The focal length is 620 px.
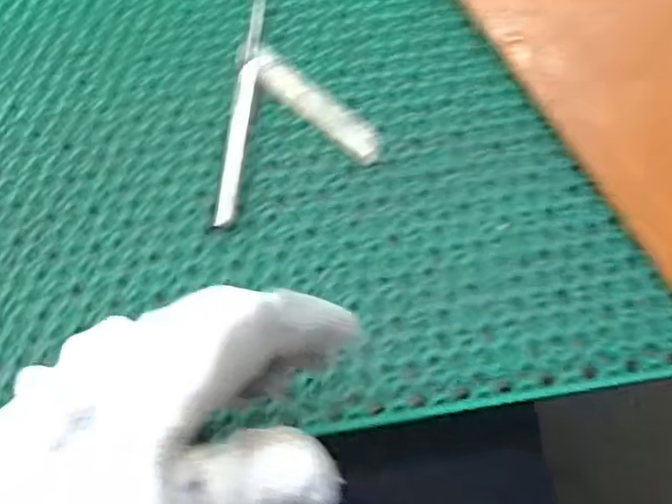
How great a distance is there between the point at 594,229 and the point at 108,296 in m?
0.252

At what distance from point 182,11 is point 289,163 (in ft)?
0.402

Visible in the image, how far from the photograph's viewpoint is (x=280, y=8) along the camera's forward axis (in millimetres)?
375

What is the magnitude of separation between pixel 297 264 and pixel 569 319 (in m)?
0.131

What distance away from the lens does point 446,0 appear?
1.298 ft

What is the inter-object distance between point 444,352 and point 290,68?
0.172m

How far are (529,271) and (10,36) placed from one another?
0.319m

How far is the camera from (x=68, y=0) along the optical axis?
0.348m

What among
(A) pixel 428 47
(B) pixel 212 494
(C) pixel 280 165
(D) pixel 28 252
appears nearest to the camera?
(B) pixel 212 494

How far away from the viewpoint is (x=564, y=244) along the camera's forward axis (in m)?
0.361

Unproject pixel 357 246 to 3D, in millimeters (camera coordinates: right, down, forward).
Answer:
(10, -4, 342)

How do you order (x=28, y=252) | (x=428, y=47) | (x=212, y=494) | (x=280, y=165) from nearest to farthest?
(x=212, y=494), (x=28, y=252), (x=280, y=165), (x=428, y=47)

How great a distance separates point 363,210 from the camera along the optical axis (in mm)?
348

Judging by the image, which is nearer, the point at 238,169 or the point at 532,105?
the point at 238,169

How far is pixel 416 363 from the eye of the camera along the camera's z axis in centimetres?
32.7

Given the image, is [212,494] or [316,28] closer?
[212,494]

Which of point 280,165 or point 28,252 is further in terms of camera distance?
point 280,165

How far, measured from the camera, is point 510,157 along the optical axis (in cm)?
37.0

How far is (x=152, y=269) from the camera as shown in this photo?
1.041 ft

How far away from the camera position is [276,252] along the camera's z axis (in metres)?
0.332

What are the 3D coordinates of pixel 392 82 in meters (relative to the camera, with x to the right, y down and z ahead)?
(0.033, -0.100, 0.373)

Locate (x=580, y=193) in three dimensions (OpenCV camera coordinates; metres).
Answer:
(0.126, -0.034, 0.372)

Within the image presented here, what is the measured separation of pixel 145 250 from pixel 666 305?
0.255 m
